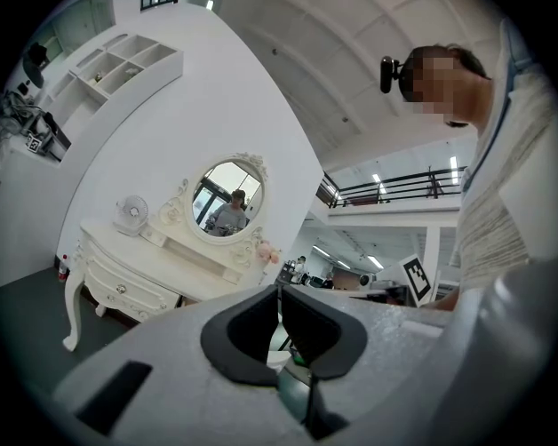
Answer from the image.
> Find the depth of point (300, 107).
370.4 cm.
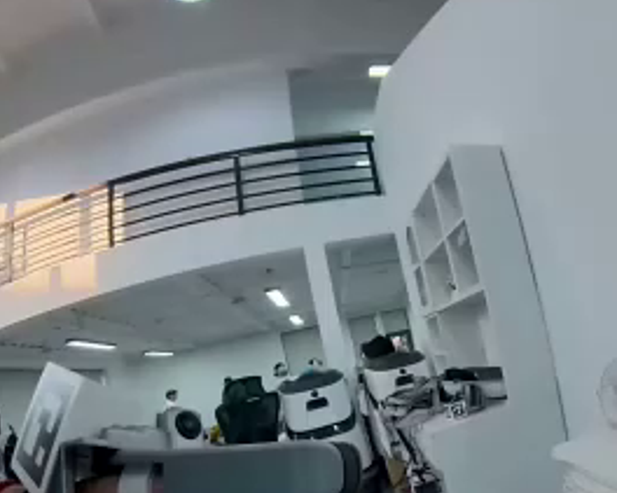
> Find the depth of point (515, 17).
122.9 cm.
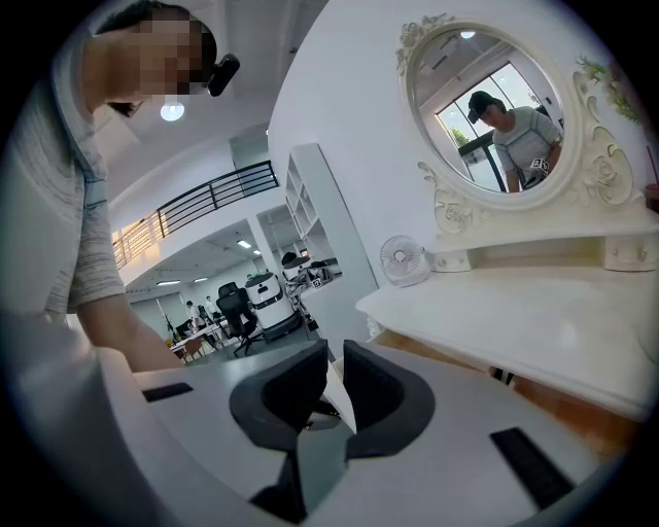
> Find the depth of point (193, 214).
284.3 cm.
